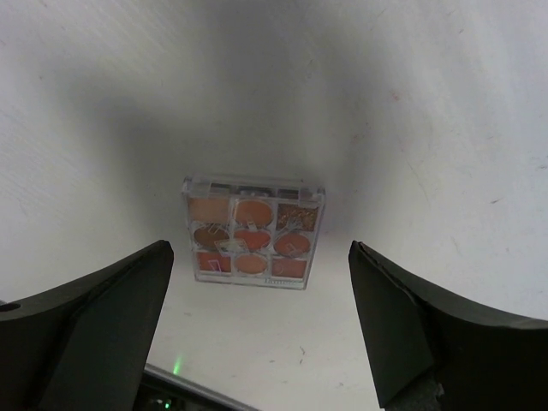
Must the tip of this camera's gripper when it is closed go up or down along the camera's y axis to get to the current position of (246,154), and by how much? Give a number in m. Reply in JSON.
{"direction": "up", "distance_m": 0.040}

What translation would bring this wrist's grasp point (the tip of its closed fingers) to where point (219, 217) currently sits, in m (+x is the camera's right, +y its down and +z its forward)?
(-0.021, -0.013, 0.018)

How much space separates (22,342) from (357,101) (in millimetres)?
119

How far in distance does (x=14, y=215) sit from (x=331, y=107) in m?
0.17

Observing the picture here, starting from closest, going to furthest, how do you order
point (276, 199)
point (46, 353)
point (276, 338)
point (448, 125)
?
point (46, 353) < point (448, 125) < point (276, 199) < point (276, 338)

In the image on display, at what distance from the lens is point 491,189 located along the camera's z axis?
150 millimetres

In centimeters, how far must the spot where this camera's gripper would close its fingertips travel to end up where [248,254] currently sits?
3.8

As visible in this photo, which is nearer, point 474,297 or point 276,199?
point 276,199

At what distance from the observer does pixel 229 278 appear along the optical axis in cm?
20.4

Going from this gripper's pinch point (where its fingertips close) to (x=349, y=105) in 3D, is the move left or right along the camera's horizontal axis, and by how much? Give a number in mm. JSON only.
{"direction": "right", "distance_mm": 35}

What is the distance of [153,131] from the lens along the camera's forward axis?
0.451 ft

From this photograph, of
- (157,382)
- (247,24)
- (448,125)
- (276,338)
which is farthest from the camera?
(157,382)

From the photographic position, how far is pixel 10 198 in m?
0.17

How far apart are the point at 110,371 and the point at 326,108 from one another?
0.11 meters

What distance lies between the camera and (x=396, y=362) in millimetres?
94

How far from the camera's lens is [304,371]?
0.32 metres

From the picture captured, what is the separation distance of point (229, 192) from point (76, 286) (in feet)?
0.26

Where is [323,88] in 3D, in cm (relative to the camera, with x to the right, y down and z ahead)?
(1.8, -4.4, 12.1)

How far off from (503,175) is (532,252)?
6.4 centimetres

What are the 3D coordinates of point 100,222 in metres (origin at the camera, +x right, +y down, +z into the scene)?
(-0.093, 0.006, 0.179)

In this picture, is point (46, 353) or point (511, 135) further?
point (511, 135)

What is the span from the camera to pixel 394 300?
0.314 feet

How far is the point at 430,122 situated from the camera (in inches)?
5.05

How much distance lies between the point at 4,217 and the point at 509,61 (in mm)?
242

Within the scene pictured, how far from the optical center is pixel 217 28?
0.11 m

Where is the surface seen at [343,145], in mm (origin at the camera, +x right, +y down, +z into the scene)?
(29, -27, 138)
